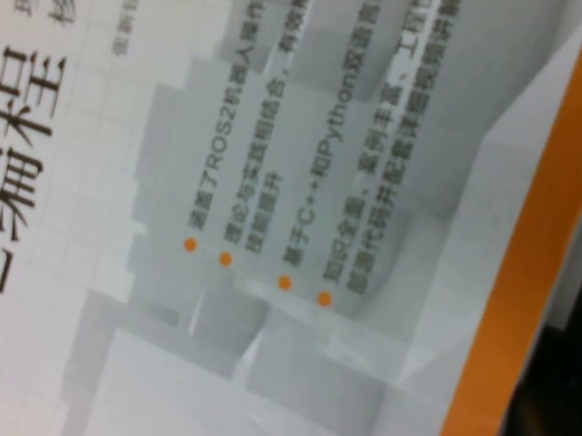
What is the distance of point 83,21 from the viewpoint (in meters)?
0.161

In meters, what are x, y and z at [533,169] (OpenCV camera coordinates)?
(0.040, -0.008, 0.118)

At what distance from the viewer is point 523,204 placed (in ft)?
0.389

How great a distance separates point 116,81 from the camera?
0.156m

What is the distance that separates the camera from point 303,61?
5.39 inches

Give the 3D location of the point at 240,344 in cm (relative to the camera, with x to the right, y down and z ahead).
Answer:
(-1.0, 2.6, 13.9)

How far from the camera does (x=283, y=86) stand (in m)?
0.138

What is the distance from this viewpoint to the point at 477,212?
121mm

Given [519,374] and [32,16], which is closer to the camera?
[519,374]

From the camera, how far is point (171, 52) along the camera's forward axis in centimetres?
15.0

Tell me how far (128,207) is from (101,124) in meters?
0.020

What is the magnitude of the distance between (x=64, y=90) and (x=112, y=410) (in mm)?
73

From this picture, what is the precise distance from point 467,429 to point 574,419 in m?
0.024

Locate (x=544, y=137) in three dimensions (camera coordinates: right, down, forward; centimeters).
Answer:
(4.2, -1.3, 11.8)

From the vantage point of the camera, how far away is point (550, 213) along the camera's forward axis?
0.117m

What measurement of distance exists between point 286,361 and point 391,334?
0.022 meters

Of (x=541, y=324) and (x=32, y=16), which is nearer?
(x=541, y=324)

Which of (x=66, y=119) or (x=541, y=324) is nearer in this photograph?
(x=541, y=324)

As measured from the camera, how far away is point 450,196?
0.124 metres

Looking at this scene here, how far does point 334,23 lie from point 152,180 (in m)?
0.050

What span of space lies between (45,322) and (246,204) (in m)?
0.059
